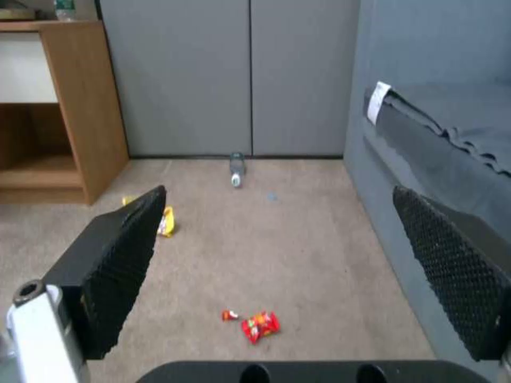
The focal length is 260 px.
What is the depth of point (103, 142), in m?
1.01
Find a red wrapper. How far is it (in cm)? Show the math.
Location: (263, 323)
Endpoints: (245, 334), (276, 317)
Apparent size = sqrt((276 - 245)^2 + (334 - 317)^2) = 35 px
Physical size ≈ 7.4 cm
Distance from the camera = focal length * physical size / apparent size = 260 * 7.4 / 35 = 55.0 cm
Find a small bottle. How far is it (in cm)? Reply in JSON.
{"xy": [237, 163], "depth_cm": 112.6}
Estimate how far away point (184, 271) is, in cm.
69.4
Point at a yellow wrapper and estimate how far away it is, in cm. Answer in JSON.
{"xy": [165, 233], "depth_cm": 79.4}
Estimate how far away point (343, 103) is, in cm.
112.5
